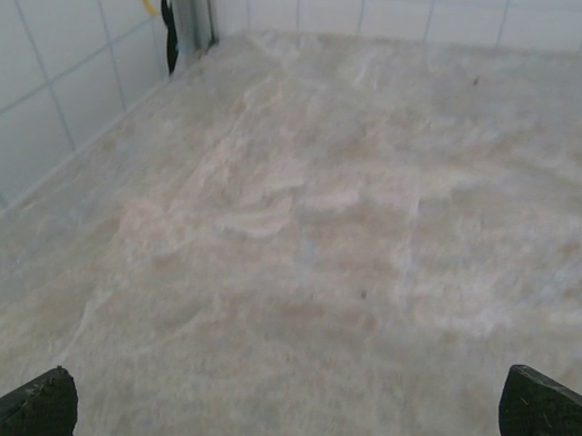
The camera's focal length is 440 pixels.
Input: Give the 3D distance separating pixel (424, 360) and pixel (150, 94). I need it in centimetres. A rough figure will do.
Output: Approx. 42 centimetres
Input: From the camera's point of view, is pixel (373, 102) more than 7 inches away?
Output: Yes
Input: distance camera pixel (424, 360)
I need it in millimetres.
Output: Approx. 178 millimetres
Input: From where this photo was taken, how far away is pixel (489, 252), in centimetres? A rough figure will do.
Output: Approx. 23 centimetres
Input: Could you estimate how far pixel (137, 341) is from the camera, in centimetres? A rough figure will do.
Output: Approx. 19 centimetres
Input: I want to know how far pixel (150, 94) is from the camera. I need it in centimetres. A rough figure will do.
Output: Approx. 49 centimetres
